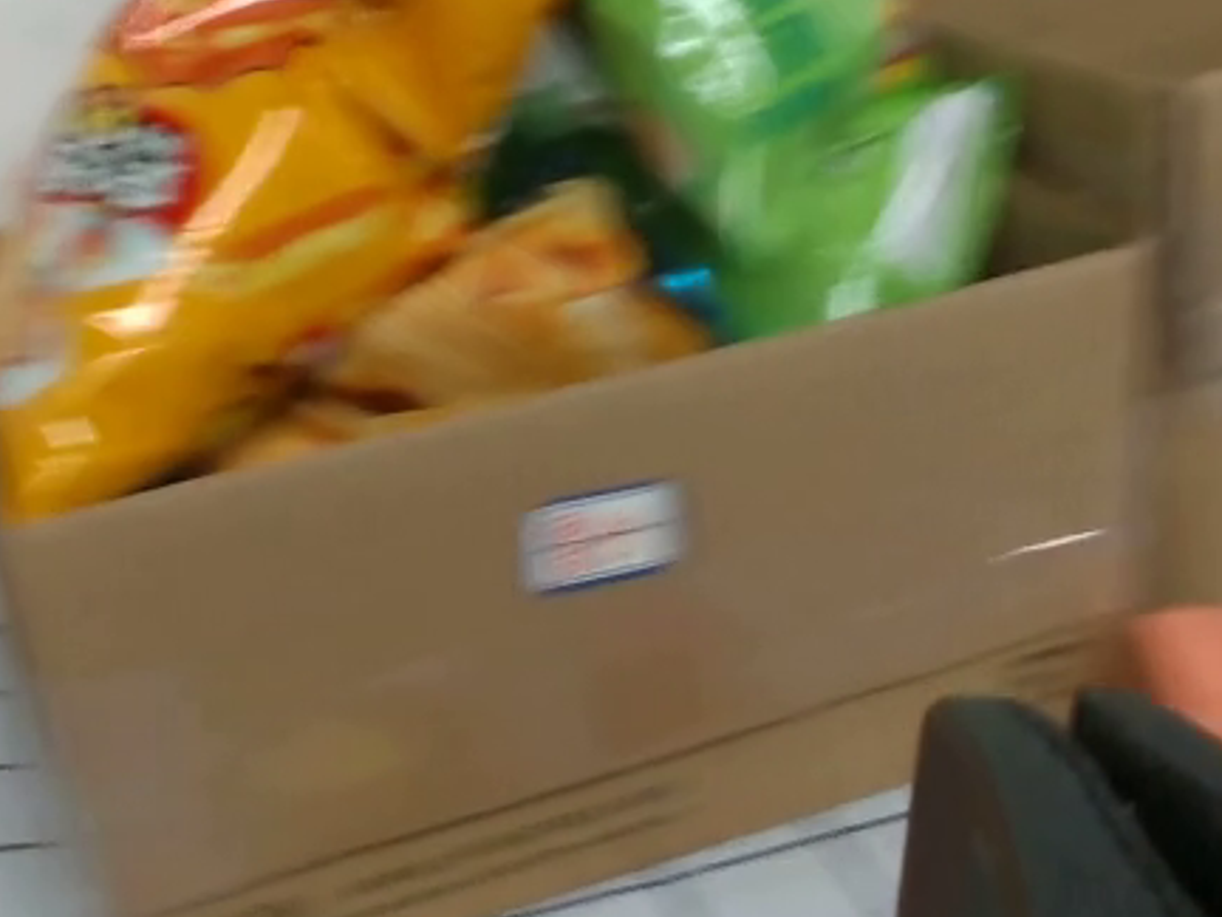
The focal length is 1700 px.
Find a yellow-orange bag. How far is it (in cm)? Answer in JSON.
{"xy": [241, 174], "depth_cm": 42.9}
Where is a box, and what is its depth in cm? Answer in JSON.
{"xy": [1147, 9], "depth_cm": 63.7}
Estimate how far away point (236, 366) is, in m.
0.434
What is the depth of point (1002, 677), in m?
0.484
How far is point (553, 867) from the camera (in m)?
0.462
